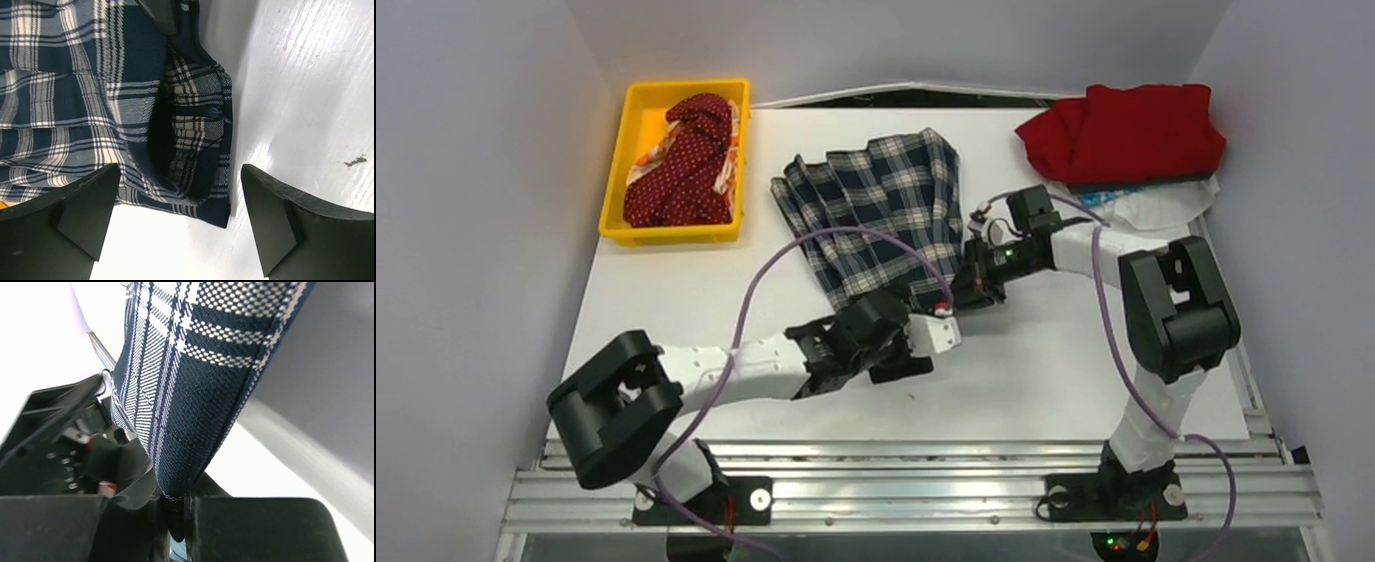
Estimate the straight-line distance from the gripper tips to the plaid skirt at pixel (88, 87). Report lengths in cm. Digits only. 12.2
